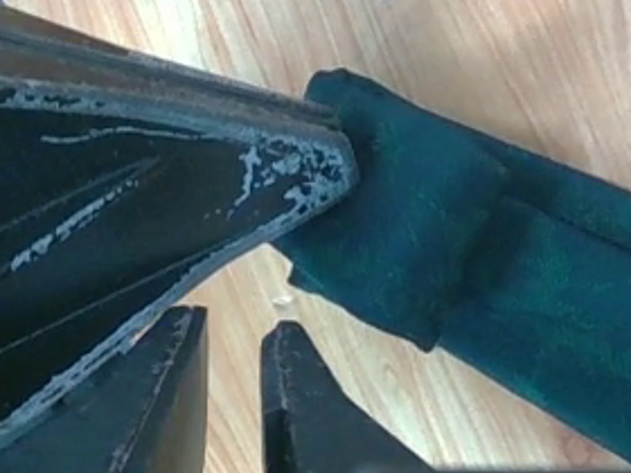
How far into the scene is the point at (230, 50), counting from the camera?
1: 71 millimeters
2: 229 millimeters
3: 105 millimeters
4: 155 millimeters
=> 2: 229 millimeters
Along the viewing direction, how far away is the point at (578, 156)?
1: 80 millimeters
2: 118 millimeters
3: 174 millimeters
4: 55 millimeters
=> 3: 174 millimeters
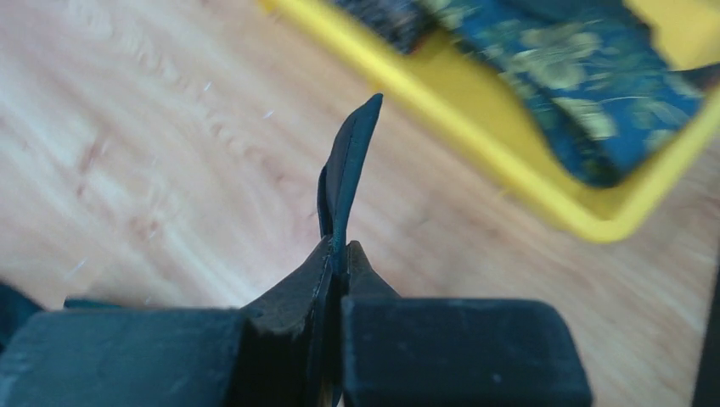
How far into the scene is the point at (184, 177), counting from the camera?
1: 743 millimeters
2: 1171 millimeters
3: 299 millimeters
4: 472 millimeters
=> 3: 299 millimeters
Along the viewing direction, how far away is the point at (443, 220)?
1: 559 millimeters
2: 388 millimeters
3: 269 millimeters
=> 3: 269 millimeters
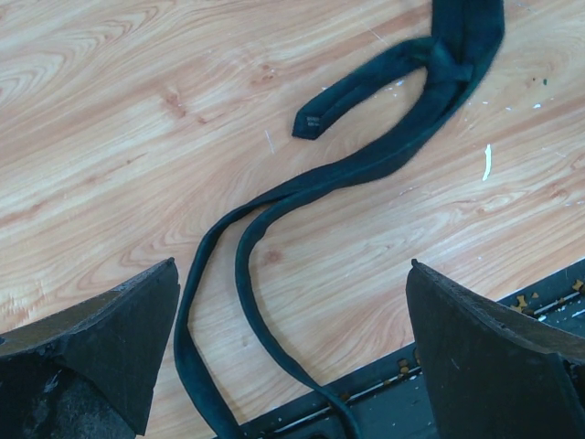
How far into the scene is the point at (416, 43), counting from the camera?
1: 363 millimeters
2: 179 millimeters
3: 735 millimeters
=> 1: 363 millimeters
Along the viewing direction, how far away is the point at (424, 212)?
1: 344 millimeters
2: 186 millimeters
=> 1: 344 millimeters
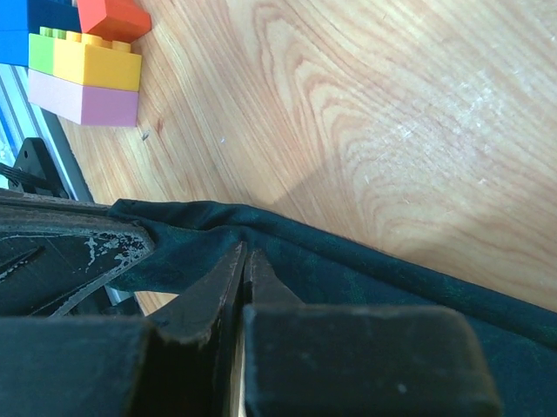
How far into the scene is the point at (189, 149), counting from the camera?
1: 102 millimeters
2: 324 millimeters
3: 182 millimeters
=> 3: 182 millimeters
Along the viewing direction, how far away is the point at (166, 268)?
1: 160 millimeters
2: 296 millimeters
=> 1: 160 millimeters
